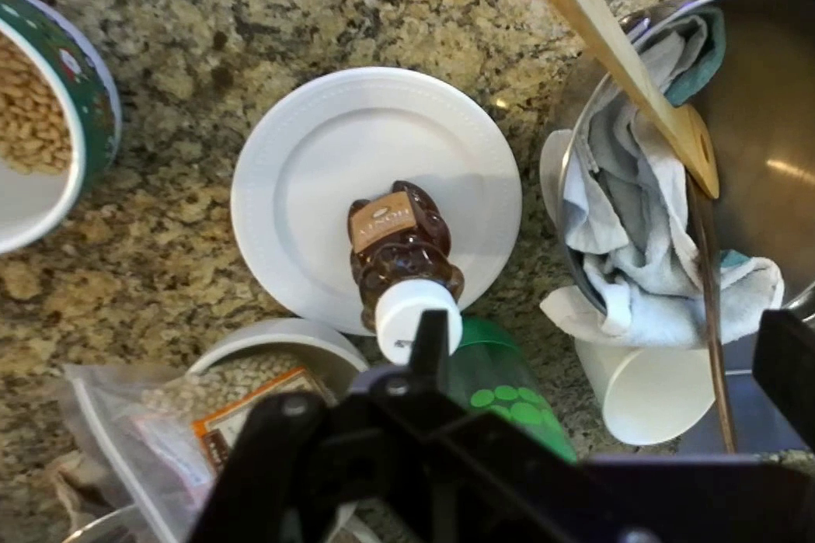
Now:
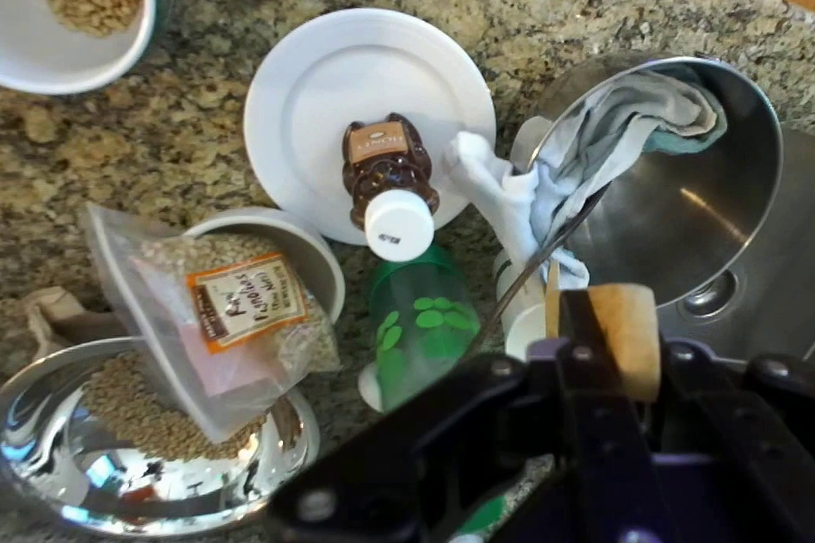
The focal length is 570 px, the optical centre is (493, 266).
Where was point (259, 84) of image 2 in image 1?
[241, 183]
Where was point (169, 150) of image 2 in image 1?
[163, 276]
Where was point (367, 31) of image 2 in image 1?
[348, 96]
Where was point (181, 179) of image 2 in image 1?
[182, 305]
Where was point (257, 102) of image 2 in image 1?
[243, 203]
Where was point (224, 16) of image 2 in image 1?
[188, 118]
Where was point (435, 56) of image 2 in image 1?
[431, 106]
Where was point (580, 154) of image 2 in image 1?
[625, 184]
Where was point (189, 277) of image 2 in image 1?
[197, 425]
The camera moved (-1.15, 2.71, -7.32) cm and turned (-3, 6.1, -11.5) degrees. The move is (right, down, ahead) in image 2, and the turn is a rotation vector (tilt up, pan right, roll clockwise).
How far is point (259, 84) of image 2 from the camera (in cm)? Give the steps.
Match in image 1: (241, 183)
Lens distortion: small
Without the rotation = (241, 183) rotated by (3, -6.1, 11.5) degrees = (188, 89)
Parallax in x = 188 − 259 = -71 px
Pixels from centre = 188 − 493 = -305 px
Depth = (focal length × move right − pixels from centre × move ahead) ÷ parallax = (570 × (-1.15) − (-305) × (-7.32)) ÷ (-71) = (-655.5 − 2232.6) ÷ (-71) = -2888.1 ÷ (-71) = 40.7 cm
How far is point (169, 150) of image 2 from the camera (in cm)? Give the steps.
Match in image 1: (163, 276)
Lens distortion: small
Without the rotation = (163, 276) rotated by (3, -6.1, 11.5) degrees = (83, 169)
Parallax in x = 83 − 169 = -86 px
Pixels from centre = 83 − 493 = -410 px
Depth = (focal length × move right − pixels from centre × move ahead) ÷ parallax = (570 × (-1.15) − (-410) × (-7.32)) ÷ (-86) = (-655.5 − 3001.2) ÷ (-86) = -3656.7 ÷ (-86) = 42.5 cm
